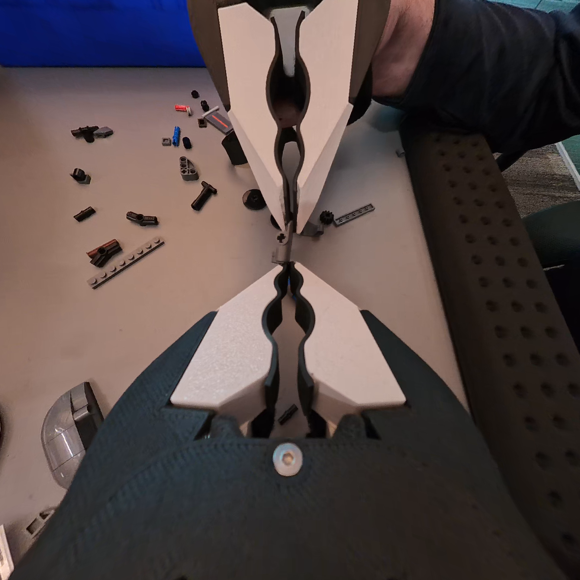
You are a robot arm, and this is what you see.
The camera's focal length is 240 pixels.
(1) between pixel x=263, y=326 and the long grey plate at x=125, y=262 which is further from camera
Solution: the long grey plate at x=125, y=262
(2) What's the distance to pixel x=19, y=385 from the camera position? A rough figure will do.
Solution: ~6 in
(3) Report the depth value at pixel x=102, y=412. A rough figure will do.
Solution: ~6 in
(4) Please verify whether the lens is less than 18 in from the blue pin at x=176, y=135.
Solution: yes
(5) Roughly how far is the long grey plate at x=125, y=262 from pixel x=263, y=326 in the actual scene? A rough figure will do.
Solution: ~7 in
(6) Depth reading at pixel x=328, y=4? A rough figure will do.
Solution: ~4 in
